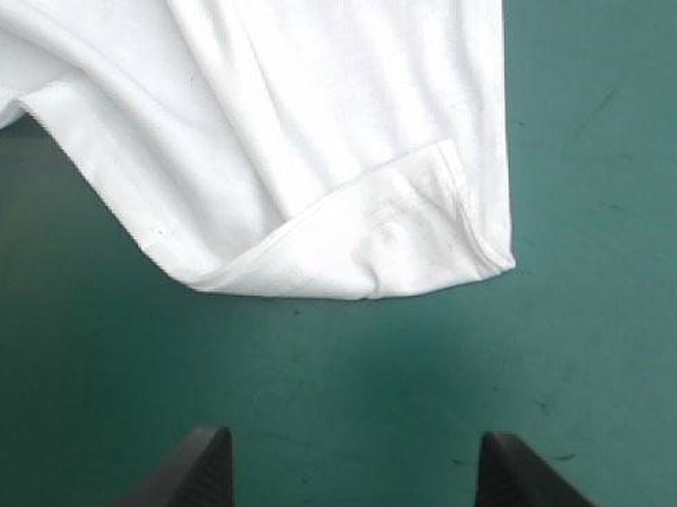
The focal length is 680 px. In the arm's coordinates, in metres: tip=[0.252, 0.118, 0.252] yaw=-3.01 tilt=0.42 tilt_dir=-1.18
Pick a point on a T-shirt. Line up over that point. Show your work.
T-shirt: at (290, 148)
Spot straight below the gripper: (393, 393)
Offset right in the image ≈ -0.045 m
Offset up in the image ≈ 0.104 m
Image right, in the arm's axes = (cos(yaw), sin(yaw)) = (cos(-3.01), sin(-3.01)) = (-0.991, -0.131)
Image up, in the arm's axes = (-sin(yaw), cos(yaw)) = (0.131, -0.991)
Move = offset right × image right + offset up × image up = -0.045 × (-0.991, -0.131) + 0.104 × (0.131, -0.991) = (0.058, -0.097) m
New position = tip + move = (0.252, 0.118) + (0.058, -0.097) = (0.310, 0.021) m
Length of the move = √(0.058² + (-0.097)²) = 0.113 m
Lined up already (within 0.02 m)? 0.113 ≥ 0.02, so no
